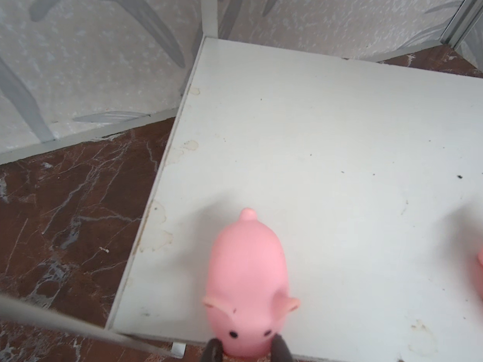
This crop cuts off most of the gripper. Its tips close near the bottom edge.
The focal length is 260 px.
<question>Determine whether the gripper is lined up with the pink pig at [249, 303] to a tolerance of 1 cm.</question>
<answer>No.</answer>
